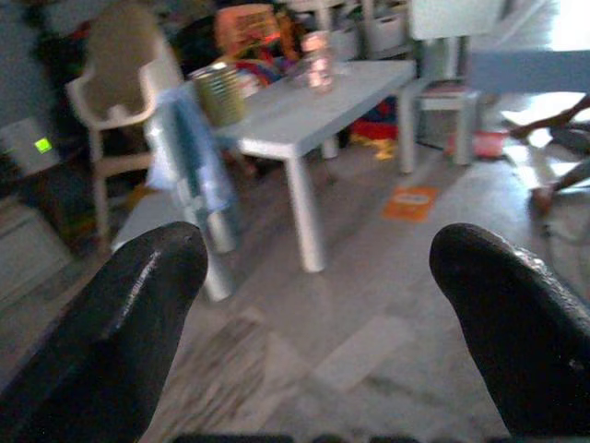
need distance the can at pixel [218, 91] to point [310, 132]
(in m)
0.346 metres
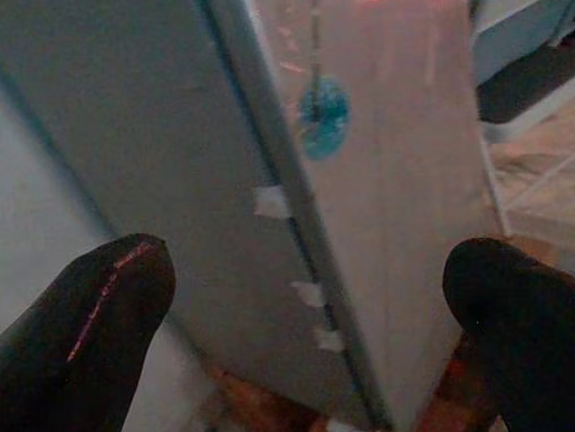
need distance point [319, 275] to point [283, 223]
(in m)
0.071 metres
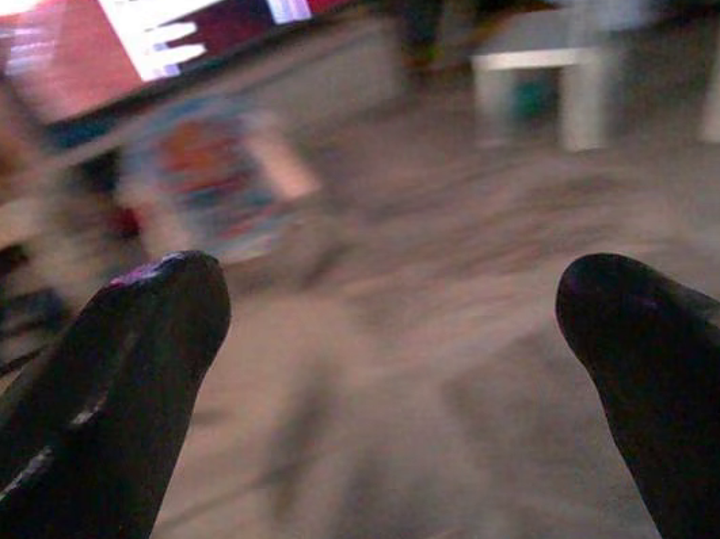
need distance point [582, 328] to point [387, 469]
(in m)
0.891 metres
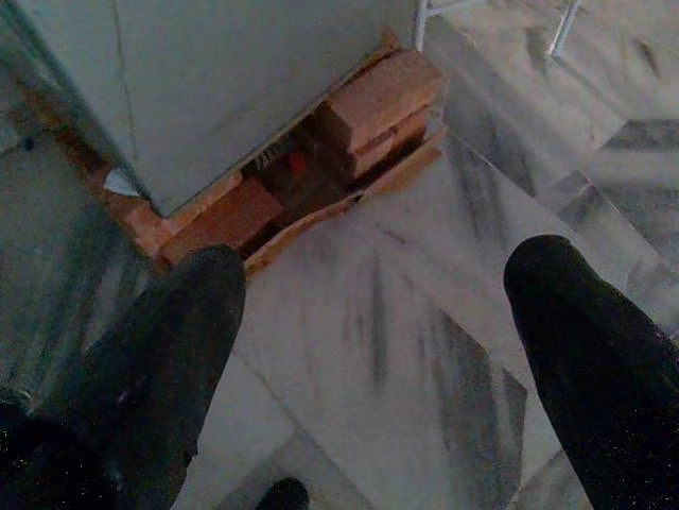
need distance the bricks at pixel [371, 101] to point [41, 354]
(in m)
0.678 metres
